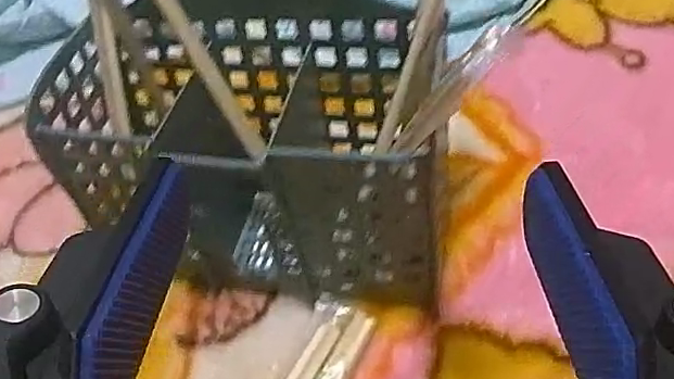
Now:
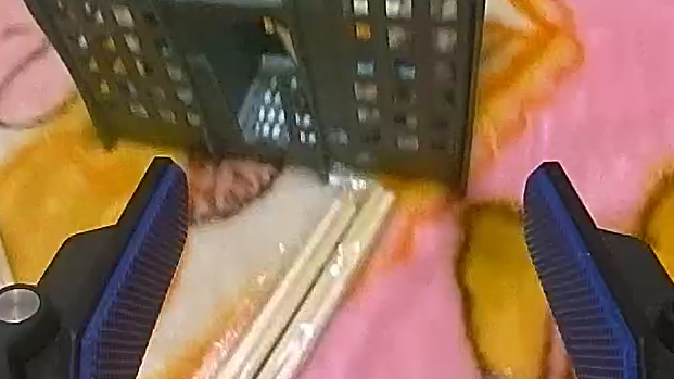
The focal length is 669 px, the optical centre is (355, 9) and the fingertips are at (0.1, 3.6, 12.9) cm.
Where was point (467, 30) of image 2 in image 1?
[427, 188]
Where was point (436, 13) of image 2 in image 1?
[400, 175]
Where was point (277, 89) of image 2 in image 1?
[268, 226]
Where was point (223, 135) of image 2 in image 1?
[220, 269]
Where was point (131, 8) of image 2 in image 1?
[133, 164]
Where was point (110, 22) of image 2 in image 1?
[115, 174]
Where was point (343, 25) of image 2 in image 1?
[320, 181]
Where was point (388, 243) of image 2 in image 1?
[369, 362]
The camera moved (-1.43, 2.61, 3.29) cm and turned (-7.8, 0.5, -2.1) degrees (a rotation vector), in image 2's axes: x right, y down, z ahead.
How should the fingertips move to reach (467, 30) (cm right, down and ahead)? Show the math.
Same point in image 1: (427, 188)
Lens distortion: too large to triangulate
Estimated depth ~ 21.0 cm
Right of the camera = (x - centre x) * depth / focal length = (467 - 355) * 21.0 / 669 = 3.5 cm
Down from the camera = (y - centre y) * depth / focal length = (30 - 9) * 21.0 / 669 = 0.7 cm
Offset = (right, down, depth) - fingertips = (3.5, 0.7, 21.0) - (0.1, 3.6, 12.9) = (3.4, -2.9, 8.1) cm
Between the fingers? no
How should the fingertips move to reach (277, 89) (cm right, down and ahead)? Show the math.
Same point in image 1: (268, 226)
Lens distortion: too large to triangulate
Estimated depth ~ 26.3 cm
Right of the camera = (x - centre x) * depth / focal length = (277 - 355) * 26.3 / 669 = -3.1 cm
Down from the camera = (y - centre y) * depth / focal length = (89 - 9) * 26.3 / 669 = 3.1 cm
Offset = (right, down, depth) - fingertips = (-3.1, 3.1, 26.3) - (0.1, 3.6, 12.9) = (-3.2, -0.5, 13.4) cm
Between the fingers? no
